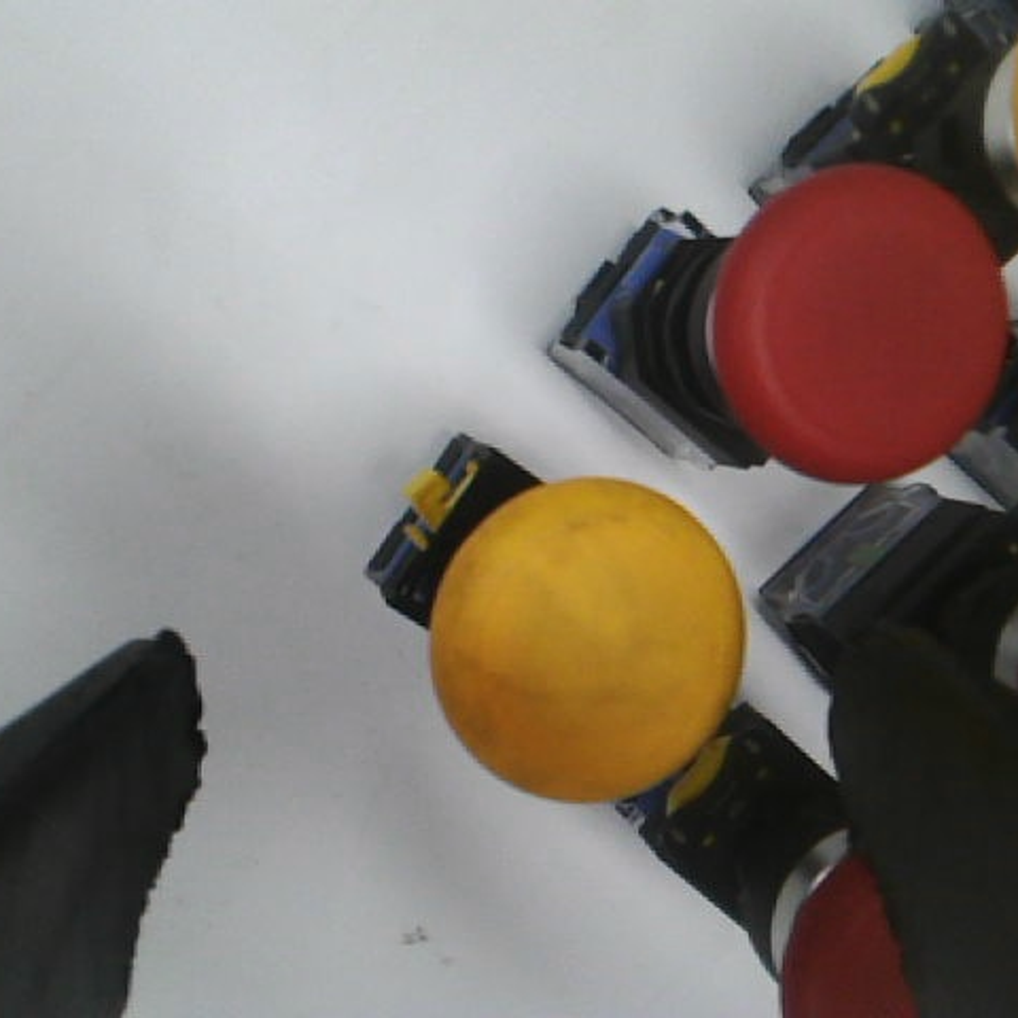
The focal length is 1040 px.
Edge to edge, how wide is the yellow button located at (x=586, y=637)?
approximately 38 mm
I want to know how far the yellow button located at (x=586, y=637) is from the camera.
approximately 119 mm
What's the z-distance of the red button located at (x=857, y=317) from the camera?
approximately 124 mm
